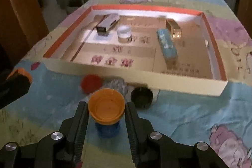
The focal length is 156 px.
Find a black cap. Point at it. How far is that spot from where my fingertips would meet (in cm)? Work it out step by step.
Where the fingertips would meet: pixel (109, 108), depth ≈ 12.9 cm
Black cap: pixel (142, 95), depth ≈ 20.2 cm
Ahead = object depth − fingertip depth = 20.2 − 12.9 = 7.3 cm
Right of the fingertips ≈ 4.5 cm
Down from the fingertips ≈ 0.4 cm
Distance = √(ahead² + right² + down²) = √(7.3² + 4.5² + 0.4²) = 8.6 cm
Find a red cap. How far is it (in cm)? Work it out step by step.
Position in the image: (91, 83)
Edge pixels: (81, 89), (100, 77)
Apparent size = √((100 − 81)² + (89 − 77)²) = 22 px
Real size ≈ 3.4 cm
Depth = focal length × real size / apparent size = 156 × 3.4 / 22 = 24.1 cm
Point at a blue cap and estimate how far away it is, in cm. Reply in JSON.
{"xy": [108, 130], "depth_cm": 16.9}
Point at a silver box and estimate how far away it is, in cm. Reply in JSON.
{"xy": [108, 23], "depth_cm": 34.9}
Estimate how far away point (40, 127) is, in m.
0.195
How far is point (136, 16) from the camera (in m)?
0.386
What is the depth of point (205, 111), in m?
0.172
